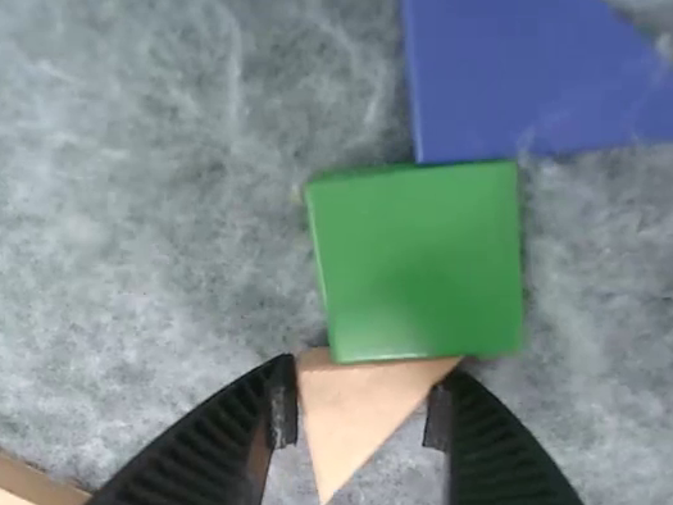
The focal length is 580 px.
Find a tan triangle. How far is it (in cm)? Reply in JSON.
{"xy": [353, 419], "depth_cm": 11.7}
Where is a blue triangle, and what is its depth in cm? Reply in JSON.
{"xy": [526, 60], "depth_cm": 9.0}
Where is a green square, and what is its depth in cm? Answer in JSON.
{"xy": [417, 260], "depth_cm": 10.2}
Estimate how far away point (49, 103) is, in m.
0.105
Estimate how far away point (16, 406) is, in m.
0.138
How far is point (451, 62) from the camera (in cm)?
9.1
